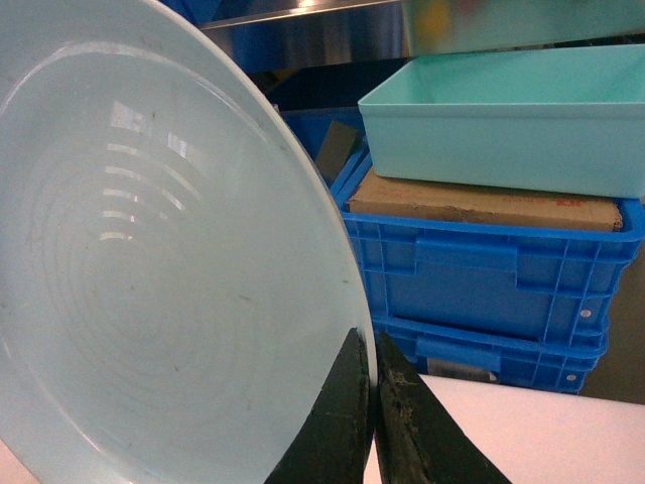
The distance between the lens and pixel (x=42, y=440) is 16.1 centimetres.
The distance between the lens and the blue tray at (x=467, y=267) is 44.8 centimetres.
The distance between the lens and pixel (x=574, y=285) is 41.8 centimetres.
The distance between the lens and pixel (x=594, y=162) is 40.9 centimetres.
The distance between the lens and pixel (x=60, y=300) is 14.8 centimetres.
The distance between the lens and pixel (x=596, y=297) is 41.8 centimetres.
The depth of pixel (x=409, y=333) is 53.4 centimetres.
